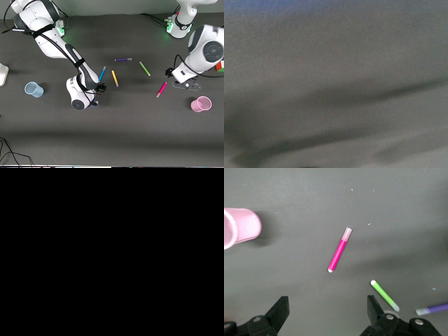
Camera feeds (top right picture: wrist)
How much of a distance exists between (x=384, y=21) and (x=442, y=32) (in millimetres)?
22

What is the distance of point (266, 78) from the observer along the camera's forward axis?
0.10m

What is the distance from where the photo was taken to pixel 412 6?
8.0 centimetres

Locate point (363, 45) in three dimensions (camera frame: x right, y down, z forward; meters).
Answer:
(0.009, -0.013, 0.089)

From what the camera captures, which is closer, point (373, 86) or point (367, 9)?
point (367, 9)

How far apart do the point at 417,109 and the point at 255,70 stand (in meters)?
0.08

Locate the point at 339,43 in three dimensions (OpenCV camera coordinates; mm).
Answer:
(1, -14, 87)

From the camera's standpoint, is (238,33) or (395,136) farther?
(395,136)

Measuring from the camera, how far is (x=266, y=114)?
0.365 feet

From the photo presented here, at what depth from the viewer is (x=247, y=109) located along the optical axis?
10.7 cm

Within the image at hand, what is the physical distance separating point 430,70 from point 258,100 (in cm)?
7.1

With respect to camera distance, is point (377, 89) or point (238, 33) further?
point (377, 89)

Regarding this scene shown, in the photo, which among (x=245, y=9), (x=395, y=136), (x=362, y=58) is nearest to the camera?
(x=245, y=9)

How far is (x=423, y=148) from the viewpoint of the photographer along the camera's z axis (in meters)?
0.15

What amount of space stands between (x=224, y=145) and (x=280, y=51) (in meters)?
0.07

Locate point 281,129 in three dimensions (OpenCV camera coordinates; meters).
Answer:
(-0.027, 0.023, 0.121)

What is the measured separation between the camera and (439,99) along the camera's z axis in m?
0.12

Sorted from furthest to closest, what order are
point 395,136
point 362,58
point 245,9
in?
1. point 395,136
2. point 362,58
3. point 245,9

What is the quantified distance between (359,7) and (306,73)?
0.03 m

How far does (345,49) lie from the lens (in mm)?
90

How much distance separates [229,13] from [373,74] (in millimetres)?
56

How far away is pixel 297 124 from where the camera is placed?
12.0 centimetres

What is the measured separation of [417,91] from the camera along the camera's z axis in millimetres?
112
